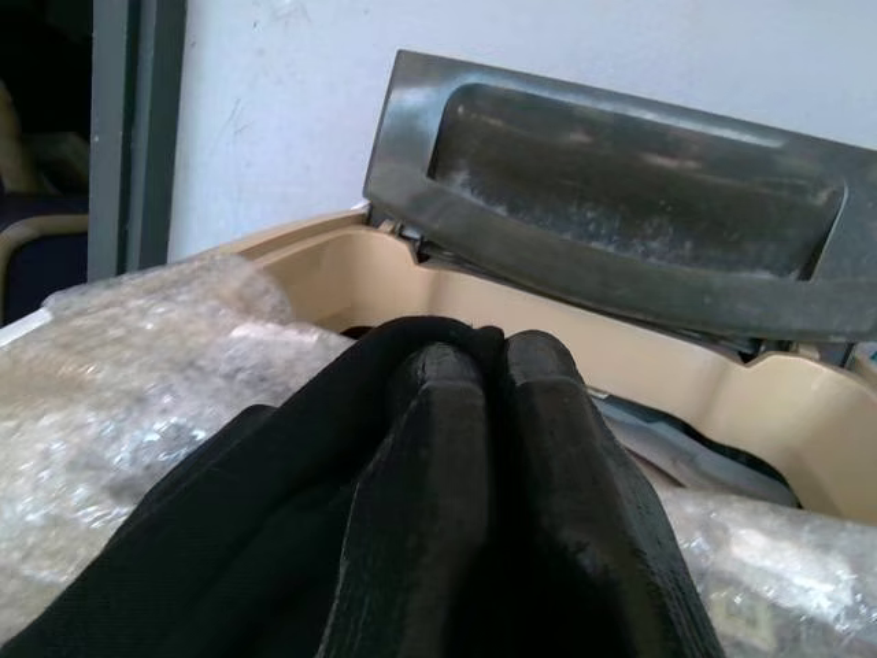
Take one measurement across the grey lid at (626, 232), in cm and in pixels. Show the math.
Physical size ≈ 17.7 cm
Endpoints: (609, 311), (655, 102)
Size in pixels = √((655 − 609)² + (311 − 102)²) = 214 px
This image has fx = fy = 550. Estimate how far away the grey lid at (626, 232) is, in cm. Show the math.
Depth = focal length × physical size / size in pixels = 550 × 17.7 / 214 = 45.5 cm
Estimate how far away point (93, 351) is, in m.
0.20
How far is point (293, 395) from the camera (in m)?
0.10
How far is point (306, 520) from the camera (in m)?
0.09
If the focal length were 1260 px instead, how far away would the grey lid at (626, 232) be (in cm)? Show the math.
Depth = focal length × physical size / size in pixels = 1260 × 17.7 / 214 = 104.2 cm
